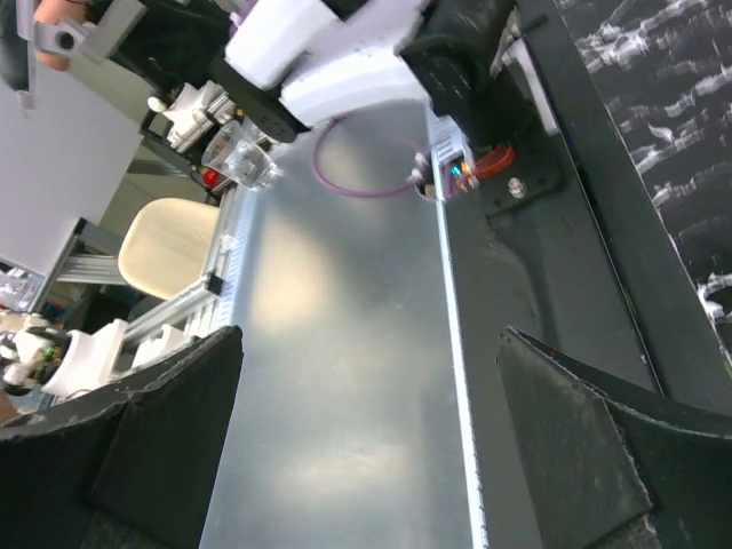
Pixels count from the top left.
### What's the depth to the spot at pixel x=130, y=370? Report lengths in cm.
roughly 76.7 centimetres

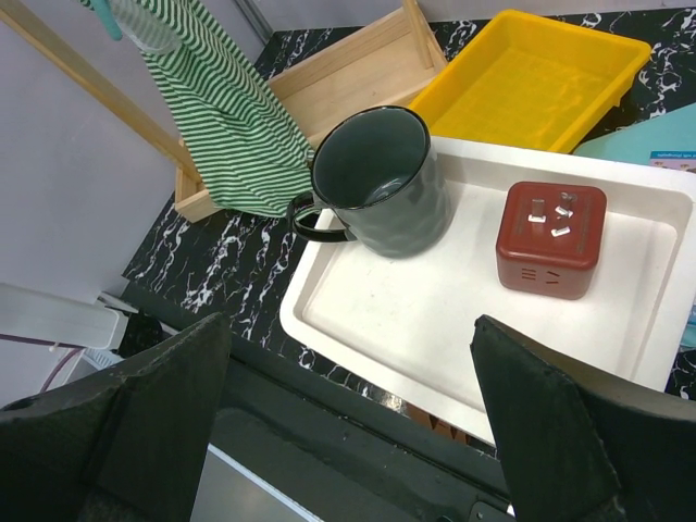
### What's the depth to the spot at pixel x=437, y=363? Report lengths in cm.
roughly 30.6 centimetres

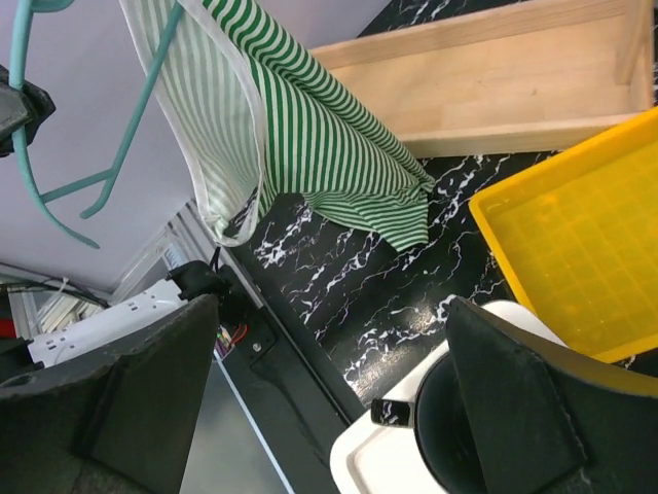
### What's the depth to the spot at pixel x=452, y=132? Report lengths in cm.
roughly 59.7 centimetres

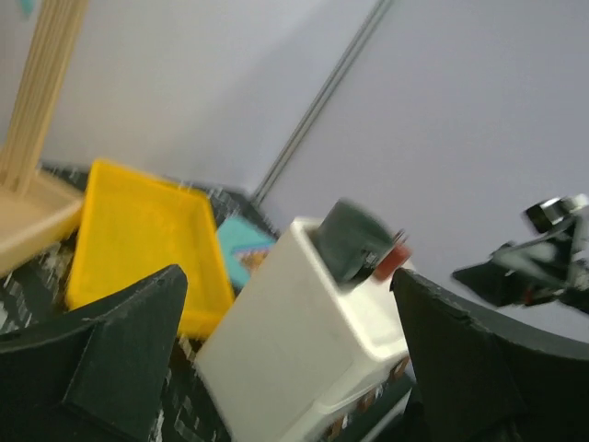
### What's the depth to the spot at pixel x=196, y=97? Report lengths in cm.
roughly 82.8 centimetres

